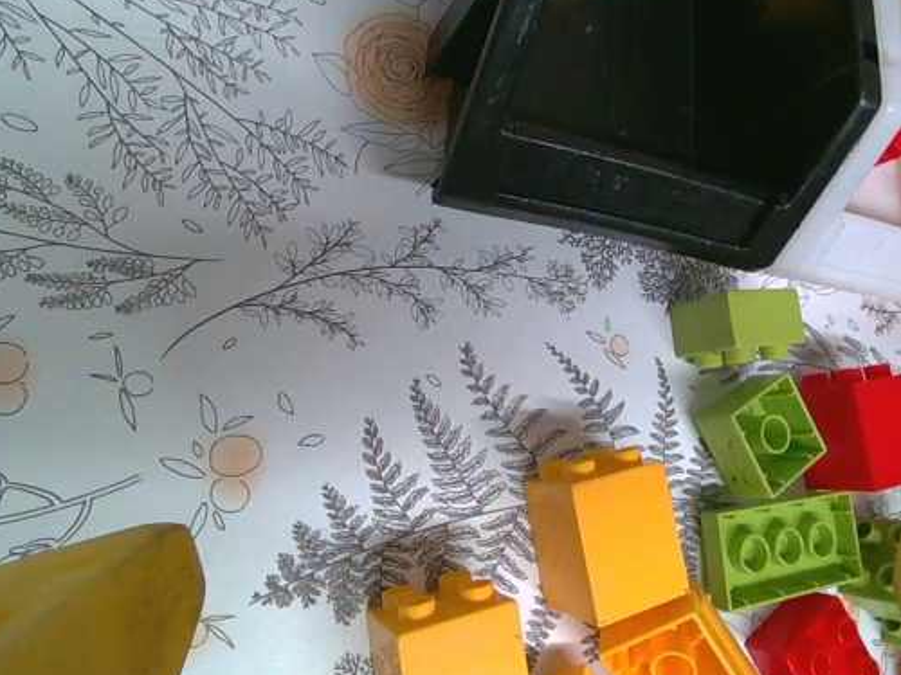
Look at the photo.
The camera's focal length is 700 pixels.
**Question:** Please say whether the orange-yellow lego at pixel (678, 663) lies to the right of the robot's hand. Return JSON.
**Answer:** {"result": true}

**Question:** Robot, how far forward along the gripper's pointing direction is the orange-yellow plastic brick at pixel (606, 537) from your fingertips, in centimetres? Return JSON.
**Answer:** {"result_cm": 7.5}

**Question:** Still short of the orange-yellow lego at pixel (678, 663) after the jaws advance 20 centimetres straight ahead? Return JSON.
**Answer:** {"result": false}

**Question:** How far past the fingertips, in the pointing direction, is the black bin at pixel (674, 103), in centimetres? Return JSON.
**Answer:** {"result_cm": 21.1}

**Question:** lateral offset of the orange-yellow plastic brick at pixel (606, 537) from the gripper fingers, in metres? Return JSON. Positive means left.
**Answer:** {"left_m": -0.018}

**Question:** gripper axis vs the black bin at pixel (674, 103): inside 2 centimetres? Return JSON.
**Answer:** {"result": false}

